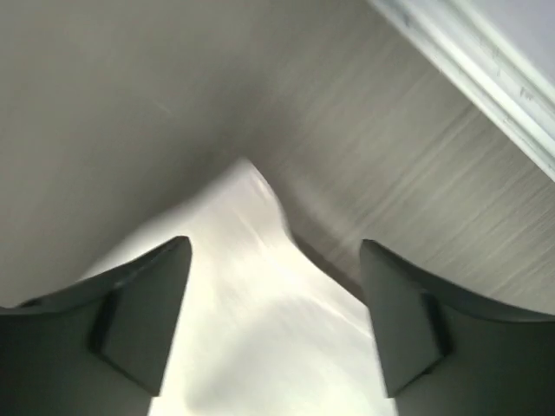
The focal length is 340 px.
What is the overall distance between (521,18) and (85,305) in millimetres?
347

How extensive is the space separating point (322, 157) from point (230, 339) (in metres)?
0.23

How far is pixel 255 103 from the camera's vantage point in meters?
0.32

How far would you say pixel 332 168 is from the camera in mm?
321

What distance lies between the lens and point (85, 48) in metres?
0.33

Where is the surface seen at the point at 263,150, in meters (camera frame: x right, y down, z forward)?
(-0.015, -0.055, 0.325)

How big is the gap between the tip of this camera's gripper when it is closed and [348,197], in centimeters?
19.1

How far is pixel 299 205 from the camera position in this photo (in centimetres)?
33.4

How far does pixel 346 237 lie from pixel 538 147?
0.600ft

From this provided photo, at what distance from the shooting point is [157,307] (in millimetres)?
115

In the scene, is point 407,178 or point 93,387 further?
point 407,178

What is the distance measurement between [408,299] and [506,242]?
279 mm

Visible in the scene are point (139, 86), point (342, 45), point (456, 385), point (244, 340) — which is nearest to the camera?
point (456, 385)

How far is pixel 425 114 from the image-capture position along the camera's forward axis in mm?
298

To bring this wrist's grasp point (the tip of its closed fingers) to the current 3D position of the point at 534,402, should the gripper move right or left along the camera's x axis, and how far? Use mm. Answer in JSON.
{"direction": "right", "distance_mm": 44}

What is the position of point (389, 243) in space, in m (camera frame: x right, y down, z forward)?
(0.108, 0.035, 0.331)

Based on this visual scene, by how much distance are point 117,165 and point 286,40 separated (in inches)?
8.26

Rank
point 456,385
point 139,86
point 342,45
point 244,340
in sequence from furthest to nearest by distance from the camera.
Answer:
point 244,340 → point 139,86 → point 342,45 → point 456,385

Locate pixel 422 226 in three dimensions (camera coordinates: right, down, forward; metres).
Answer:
(0.137, 0.018, 0.323)

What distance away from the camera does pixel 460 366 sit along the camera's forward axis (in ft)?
0.23

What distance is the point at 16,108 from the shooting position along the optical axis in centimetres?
35.4

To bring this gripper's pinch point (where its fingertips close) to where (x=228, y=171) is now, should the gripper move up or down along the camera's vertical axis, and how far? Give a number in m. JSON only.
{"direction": "up", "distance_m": 0.054}

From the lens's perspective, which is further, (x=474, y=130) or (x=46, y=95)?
(x=46, y=95)

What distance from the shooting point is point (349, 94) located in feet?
0.99

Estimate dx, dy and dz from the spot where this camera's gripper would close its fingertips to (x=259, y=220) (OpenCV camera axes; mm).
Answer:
(-16, -5, 194)

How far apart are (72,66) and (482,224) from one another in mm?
424

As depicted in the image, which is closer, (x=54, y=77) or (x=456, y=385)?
(x=456, y=385)
